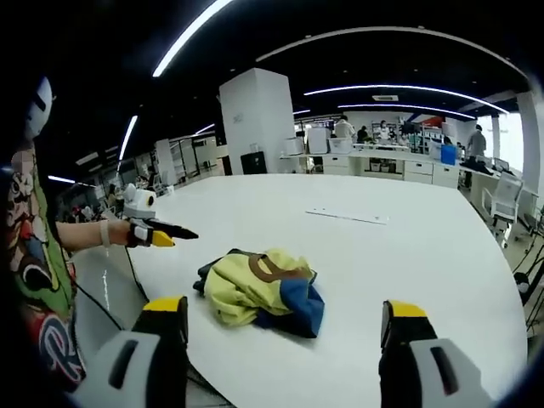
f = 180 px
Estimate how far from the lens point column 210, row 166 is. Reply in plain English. The camera is 18.6 ft from point column 210, row 166.
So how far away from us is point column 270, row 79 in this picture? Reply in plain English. The depth is 8.7 ft.
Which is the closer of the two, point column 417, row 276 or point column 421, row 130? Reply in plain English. Point column 417, row 276, by the look of it.
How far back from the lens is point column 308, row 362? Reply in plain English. About 0.6 ft from the camera.
